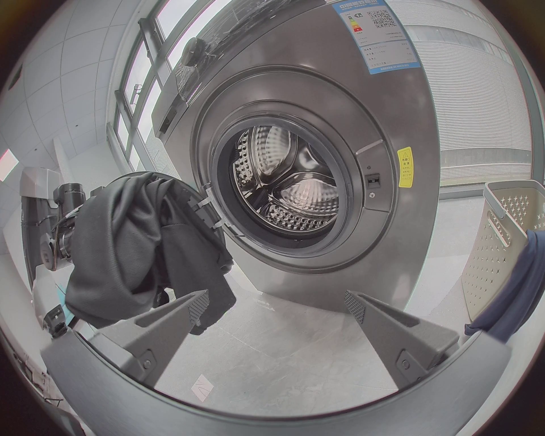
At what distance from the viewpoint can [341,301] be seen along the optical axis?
39.1cm

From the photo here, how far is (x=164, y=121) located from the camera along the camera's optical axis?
29.5cm

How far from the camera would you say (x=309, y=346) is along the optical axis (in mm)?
388

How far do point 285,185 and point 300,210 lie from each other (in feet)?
0.398

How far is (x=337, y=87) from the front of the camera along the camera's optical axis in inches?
5.34

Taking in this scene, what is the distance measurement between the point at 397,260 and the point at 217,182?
434mm

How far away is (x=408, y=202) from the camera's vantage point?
168mm

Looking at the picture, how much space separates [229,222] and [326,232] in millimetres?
274

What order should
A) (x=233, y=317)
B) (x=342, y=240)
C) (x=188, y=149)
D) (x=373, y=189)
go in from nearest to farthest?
(x=373, y=189)
(x=342, y=240)
(x=188, y=149)
(x=233, y=317)

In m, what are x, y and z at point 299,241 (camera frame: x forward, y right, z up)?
(0.387, 0.073, -0.066)

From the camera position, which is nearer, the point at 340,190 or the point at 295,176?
the point at 340,190

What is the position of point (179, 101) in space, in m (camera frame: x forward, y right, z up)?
(0.241, -0.209, 0.259)

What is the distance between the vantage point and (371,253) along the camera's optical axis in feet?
0.810

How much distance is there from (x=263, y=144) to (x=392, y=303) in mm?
688

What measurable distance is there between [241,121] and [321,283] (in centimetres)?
43.1

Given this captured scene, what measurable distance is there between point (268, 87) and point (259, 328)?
2.399 ft

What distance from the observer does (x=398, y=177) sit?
15.9cm

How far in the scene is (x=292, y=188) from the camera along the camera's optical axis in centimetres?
60.0

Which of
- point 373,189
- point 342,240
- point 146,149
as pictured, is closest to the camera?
point 373,189

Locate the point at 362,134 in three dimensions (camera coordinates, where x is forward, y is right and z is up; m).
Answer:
(0.158, 0.117, 0.108)

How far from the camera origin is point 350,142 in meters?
0.174

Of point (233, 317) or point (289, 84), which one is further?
point (233, 317)

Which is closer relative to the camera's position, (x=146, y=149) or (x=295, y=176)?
(x=295, y=176)
